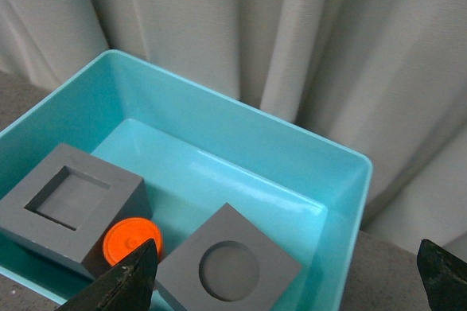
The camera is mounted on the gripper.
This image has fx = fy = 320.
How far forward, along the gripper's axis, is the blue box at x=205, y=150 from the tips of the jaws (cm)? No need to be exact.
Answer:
30cm
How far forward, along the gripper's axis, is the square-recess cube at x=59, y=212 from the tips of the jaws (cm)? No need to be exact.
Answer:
14cm
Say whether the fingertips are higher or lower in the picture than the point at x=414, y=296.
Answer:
higher
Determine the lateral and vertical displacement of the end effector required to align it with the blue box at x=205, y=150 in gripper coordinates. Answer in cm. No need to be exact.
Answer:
7cm left and 11cm down
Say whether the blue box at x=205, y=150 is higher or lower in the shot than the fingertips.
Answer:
higher
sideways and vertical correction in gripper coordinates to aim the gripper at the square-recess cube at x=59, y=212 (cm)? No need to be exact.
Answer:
18cm left and 9cm down
